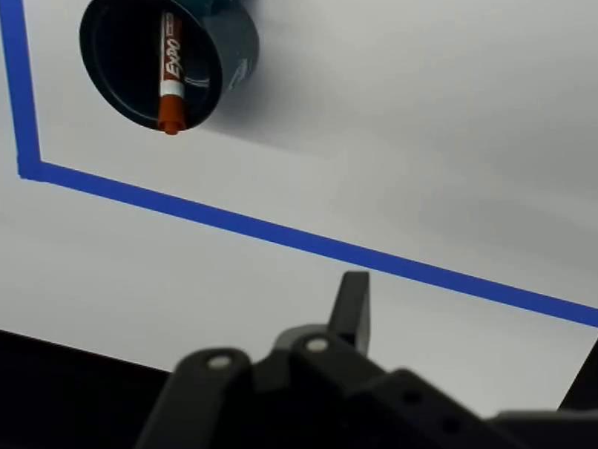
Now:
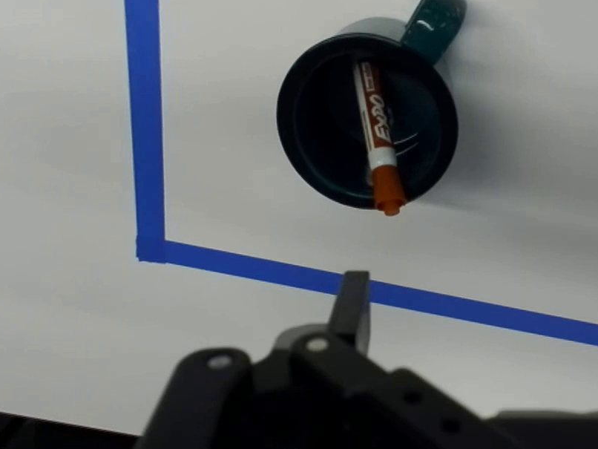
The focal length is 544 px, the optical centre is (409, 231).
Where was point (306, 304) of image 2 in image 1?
[162, 226]
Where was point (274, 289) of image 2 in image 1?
[134, 211]
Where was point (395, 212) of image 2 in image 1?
[174, 133]
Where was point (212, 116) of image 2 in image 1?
[69, 55]
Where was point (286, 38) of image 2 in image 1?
out of view
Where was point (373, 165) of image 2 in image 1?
[161, 93]
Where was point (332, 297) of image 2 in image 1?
[182, 220]
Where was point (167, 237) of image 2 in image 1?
[42, 158]
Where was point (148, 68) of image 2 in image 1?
[14, 10]
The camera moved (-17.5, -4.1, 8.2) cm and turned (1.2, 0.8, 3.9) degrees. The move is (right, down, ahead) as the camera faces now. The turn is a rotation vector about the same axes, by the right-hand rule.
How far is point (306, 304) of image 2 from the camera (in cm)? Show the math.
In image 1: (162, 226)
Lens distortion: small
Corrected for the turn = (162, 226) rotated by (-1.2, -0.8, -3.9) degrees = (153, 255)
Parallax in x = 153 - 306 = -153 px
Pixels from centre = 153 - 409 = -256 px
Depth = (focal length * move right - pixels from centre * move ahead) / parallax = (544 * (-17.5) - (-256) * 8.2) / (-153) = (-9520 - (-2099.2)) / (-153) = -7420.8 / (-153) = 48.5 cm
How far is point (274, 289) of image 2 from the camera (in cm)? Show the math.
In image 1: (134, 211)
Lens distortion: small
Corrected for the turn = (134, 211) rotated by (-1.2, -0.8, -3.9) degrees = (124, 241)
Parallax in x = 124 - 274 = -150 px
Pixels from centre = 124 - 409 = -285 px
Depth = (focal length * move right - pixels from centre * move ahead) / parallax = (544 * (-17.5) - (-285) * 8.2) / (-150) = (-9520 - (-2337)) / (-150) = -7183 / (-150) = 47.9 cm
